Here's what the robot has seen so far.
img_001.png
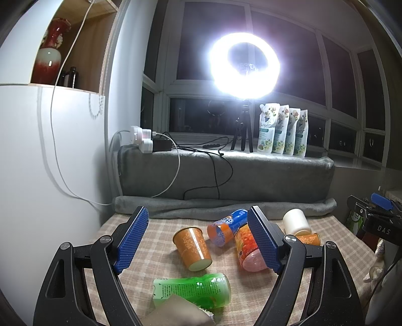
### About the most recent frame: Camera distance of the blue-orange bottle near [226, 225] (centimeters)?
~34cm

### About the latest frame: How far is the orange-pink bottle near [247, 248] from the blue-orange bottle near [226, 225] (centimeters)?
~9cm

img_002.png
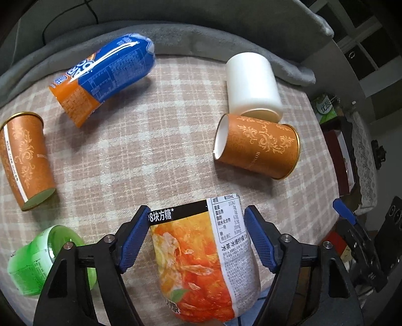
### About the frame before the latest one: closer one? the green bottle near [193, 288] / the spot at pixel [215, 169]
the green bottle near [193, 288]

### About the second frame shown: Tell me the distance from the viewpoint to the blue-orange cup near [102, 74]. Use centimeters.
~11cm

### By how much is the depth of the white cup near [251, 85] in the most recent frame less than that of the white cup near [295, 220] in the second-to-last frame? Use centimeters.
19cm

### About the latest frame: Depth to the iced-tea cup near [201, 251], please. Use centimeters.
~9cm

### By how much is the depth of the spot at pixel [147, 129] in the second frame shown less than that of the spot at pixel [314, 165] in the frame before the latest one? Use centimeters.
29cm

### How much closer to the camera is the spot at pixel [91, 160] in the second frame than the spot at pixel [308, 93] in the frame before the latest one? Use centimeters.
92cm

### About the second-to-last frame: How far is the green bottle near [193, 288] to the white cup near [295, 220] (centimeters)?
~32cm

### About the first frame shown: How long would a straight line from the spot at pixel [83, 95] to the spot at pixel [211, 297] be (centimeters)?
~54cm

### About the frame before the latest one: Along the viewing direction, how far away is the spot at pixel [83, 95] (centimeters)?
~31cm

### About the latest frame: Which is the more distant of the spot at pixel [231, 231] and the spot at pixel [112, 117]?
the spot at pixel [112, 117]

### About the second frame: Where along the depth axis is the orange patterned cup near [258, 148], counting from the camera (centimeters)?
~14cm

